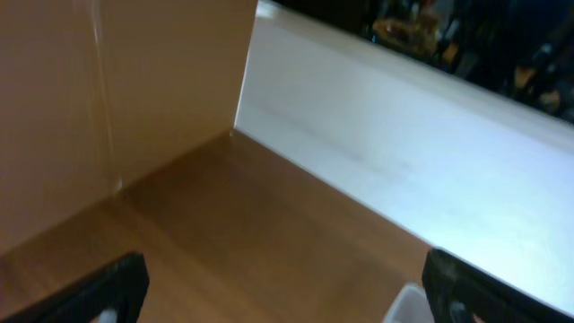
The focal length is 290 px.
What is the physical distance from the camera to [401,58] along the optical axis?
632 millimetres

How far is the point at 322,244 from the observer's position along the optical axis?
687mm

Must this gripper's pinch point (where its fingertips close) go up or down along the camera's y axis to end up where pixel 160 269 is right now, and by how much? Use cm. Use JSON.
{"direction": "down", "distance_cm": 17.2}

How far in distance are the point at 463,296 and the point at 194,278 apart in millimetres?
565

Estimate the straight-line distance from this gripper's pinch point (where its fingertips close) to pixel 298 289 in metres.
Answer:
0.541

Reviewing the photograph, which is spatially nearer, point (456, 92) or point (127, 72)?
point (127, 72)

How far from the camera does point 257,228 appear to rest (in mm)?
680

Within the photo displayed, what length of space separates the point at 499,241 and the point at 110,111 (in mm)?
889

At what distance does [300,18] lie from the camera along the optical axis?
71.0cm

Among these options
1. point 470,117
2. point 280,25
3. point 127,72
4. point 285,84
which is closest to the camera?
point 127,72

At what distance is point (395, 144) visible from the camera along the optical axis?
706 millimetres

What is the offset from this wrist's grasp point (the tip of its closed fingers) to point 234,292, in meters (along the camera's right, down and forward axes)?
(-0.102, 0.216, 0.460)

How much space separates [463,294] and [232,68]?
81.2cm

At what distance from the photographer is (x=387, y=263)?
68.6 centimetres

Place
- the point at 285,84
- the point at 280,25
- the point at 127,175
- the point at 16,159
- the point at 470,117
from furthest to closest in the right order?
1. the point at 285,84
2. the point at 280,25
3. the point at 127,175
4. the point at 470,117
5. the point at 16,159

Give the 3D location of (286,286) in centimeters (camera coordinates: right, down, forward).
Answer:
(-0.3, 25.1, 58.7)

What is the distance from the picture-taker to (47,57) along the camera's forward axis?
1.391ft

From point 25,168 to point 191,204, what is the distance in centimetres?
30.9

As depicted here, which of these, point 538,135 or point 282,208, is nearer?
point 538,135

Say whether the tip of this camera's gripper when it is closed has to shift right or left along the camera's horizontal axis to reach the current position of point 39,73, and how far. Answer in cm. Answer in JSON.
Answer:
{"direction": "left", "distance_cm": 36.6}

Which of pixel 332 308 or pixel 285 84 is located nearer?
pixel 332 308

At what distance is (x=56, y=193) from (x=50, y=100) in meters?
0.193

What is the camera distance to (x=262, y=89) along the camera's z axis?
847 mm

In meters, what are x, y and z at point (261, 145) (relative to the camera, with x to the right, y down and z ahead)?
(-0.085, -0.053, 0.927)

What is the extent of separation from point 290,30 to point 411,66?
0.991 ft

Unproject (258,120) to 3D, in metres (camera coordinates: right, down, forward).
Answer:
(-0.092, -0.131, 0.912)

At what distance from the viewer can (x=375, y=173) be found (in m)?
0.773
